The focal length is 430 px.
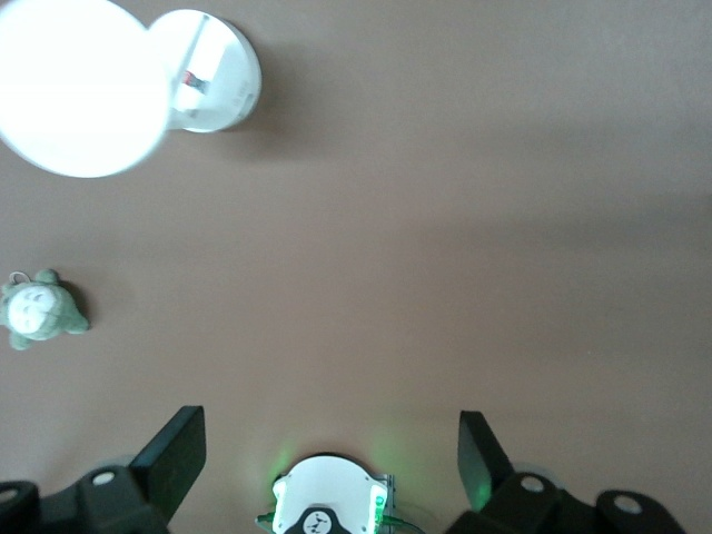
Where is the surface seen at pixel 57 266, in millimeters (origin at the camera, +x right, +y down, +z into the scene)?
(-415, -7, 587)

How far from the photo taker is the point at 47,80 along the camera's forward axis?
0.275 metres

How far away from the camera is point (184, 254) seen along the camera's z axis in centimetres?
56.6

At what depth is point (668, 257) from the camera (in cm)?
52.3

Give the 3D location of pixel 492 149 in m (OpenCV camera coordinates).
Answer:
(0.151, -0.139, 0.488)

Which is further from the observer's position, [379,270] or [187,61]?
[379,270]

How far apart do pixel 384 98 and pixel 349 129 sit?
0.167ft

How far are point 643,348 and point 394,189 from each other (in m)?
0.400

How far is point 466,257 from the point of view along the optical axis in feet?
1.772

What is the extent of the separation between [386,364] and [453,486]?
0.262m

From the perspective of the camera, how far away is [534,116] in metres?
0.471

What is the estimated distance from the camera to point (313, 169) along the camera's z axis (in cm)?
51.1

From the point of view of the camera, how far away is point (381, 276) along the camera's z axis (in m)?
0.559

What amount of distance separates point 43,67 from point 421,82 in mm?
339

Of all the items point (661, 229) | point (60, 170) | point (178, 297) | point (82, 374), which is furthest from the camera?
point (82, 374)

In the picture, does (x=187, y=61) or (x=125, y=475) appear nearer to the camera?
(x=125, y=475)

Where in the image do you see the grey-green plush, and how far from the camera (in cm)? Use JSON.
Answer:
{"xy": [38, 312], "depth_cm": 55.0}

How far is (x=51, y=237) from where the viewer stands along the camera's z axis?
22.46 inches
